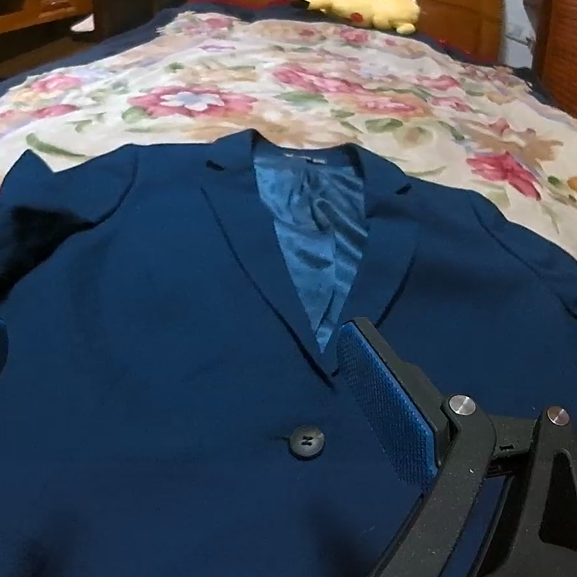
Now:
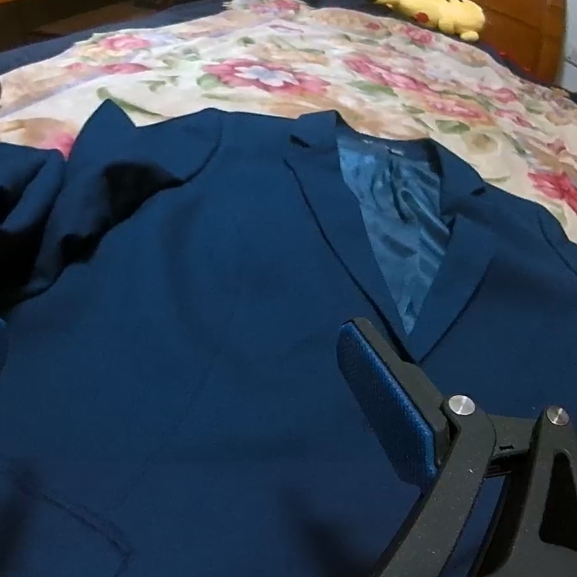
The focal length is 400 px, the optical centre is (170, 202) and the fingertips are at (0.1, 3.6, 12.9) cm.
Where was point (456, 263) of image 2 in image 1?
[372, 267]
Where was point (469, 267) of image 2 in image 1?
[388, 269]
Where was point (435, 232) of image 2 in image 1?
[355, 238]
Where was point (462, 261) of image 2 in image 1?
[378, 264]
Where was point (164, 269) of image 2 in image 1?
[72, 308]
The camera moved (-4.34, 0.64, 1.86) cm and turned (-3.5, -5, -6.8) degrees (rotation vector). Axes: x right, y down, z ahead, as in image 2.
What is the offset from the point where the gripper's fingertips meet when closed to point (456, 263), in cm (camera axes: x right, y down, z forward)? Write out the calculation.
Match in image 1: (372, 267)
Lens distortion: too large to triangulate
Estimated depth ≈ 23.4 cm
Right of the camera ≈ 20.8 cm
Down from the camera ≈ 4.4 cm
From the fingertips = (right, down, depth) − fingertips = (20.8, 4.4, 23.4) − (0.1, 3.6, 12.9) = (20.7, 0.8, 10.5) cm
Between the fingers? no
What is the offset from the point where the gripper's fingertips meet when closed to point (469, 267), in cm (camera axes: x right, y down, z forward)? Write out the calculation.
Match in image 1: (388, 269)
Lens distortion: too large to triangulate
Estimated depth ≈ 22.8 cm
Right of the camera ≈ 21.8 cm
Down from the camera ≈ 4.7 cm
From the fingertips = (right, down, depth) − fingertips = (21.8, 4.7, 22.8) − (0.1, 3.6, 12.9) = (21.7, 1.1, 9.9) cm
Between the fingers? no
